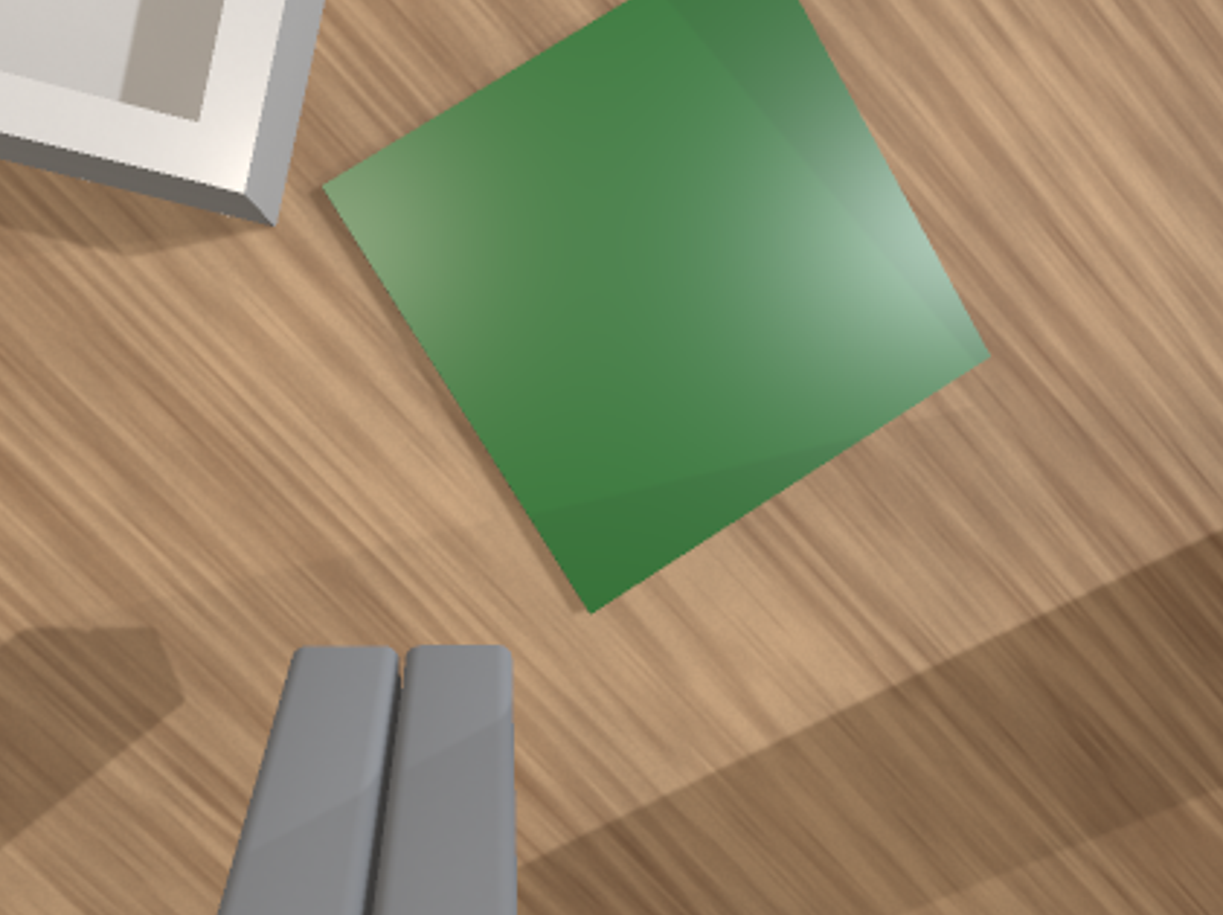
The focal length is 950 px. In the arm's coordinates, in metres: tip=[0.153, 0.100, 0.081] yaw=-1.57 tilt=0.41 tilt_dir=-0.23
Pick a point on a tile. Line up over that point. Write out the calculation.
Tile: pixel (663, 268)
Spot straight below the gripper: (406, 565)
Offset right in the image ≈ 0.046 m
Offset up in the image ≈ 0.051 m
Image right, in the arm's axes = (cos(yaw), sin(yaw)) = (cos(-1.57), sin(-1.57)) = (0.001, -1.000)
Image up, in the arm's axes = (-sin(yaw), cos(yaw)) = (1.000, 0.001)
Move = offset right · image right + offset up · image up = 0.046 · (0.001, -1.000) + 0.051 · (1.000, 0.001) = (0.051, -0.046) m
Target = tip + move = (0.153, 0.100) + (0.051, -0.046) = (0.204, 0.054) m
Distance to move = √(0.051² + (-0.046)²) = 0.069 m
Lined up already (within 0.02 m)? 0.069 ≥ 0.02, so no
